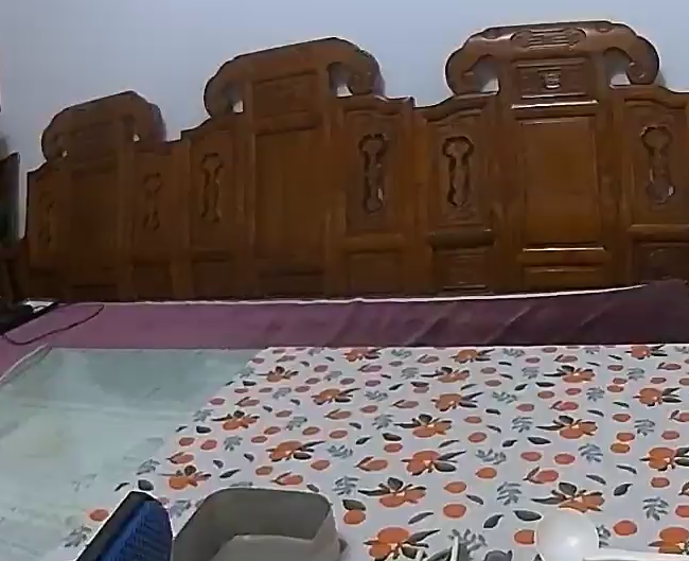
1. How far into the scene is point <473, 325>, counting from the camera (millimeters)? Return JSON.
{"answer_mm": 1344}
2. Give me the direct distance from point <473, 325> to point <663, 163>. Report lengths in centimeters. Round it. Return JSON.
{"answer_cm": 61}
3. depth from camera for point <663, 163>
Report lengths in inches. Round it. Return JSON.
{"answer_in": 55}
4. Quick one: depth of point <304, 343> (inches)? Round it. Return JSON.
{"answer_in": 55}
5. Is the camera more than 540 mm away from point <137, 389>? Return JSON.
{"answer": true}
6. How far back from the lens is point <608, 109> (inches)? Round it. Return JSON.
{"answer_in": 57}
